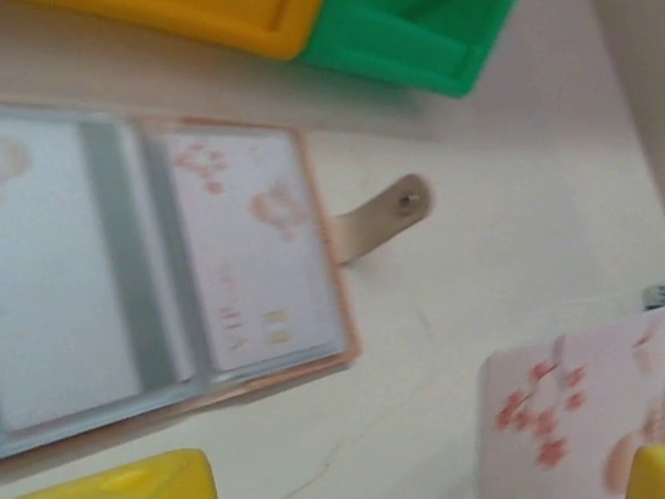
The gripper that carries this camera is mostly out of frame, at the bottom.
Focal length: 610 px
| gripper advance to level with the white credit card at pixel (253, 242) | 5.3 inches |
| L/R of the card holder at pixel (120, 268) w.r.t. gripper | left |
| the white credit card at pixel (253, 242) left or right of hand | left |
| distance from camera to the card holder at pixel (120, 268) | 7.2 inches |
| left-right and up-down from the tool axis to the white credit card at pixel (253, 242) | left by 2.4 inches / down by 0.9 inches |
